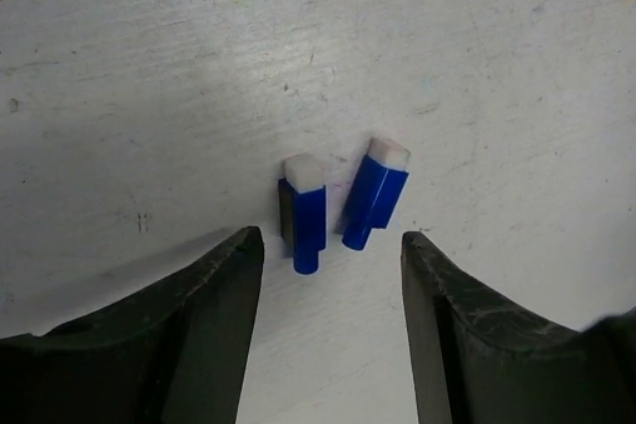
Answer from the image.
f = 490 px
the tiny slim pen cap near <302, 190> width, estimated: 1.5 cm.
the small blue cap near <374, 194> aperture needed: 1.6 cm.
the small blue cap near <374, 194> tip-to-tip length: 3.2 cm.
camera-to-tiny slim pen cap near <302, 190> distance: 15.1 cm.
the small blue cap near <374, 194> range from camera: 16.8 cm.
